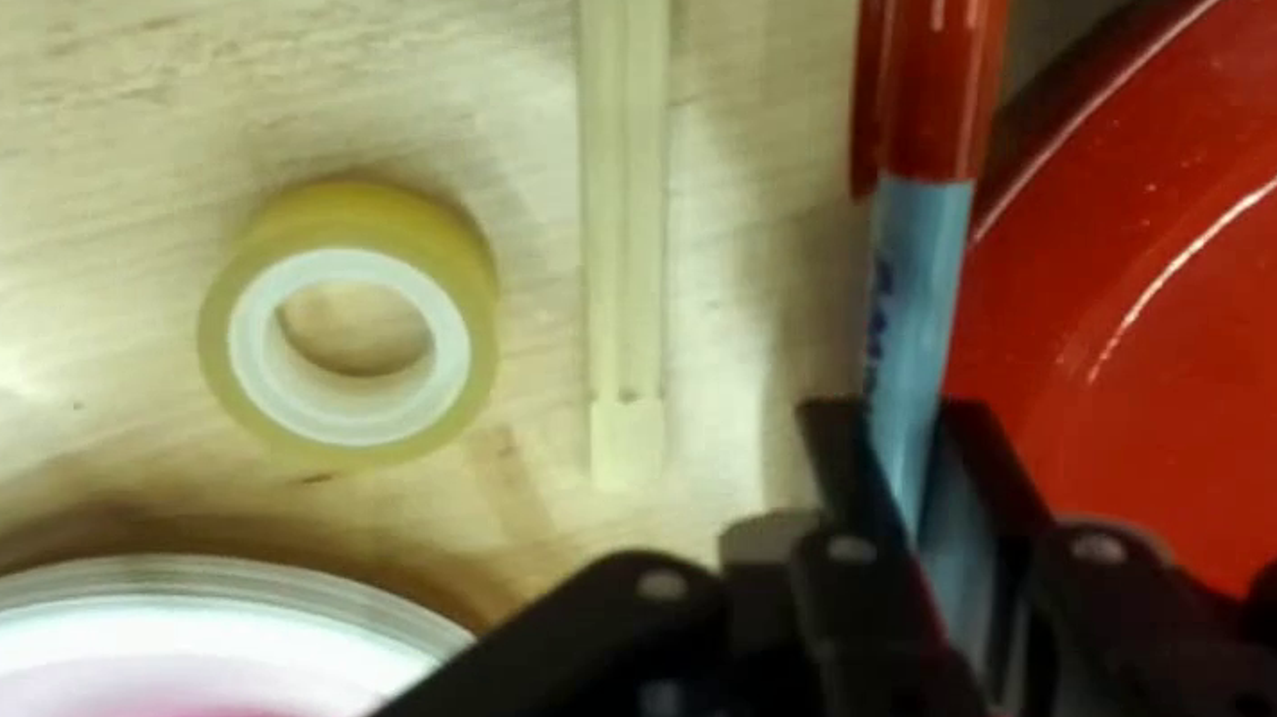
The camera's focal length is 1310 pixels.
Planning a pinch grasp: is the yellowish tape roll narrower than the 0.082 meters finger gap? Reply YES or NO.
YES

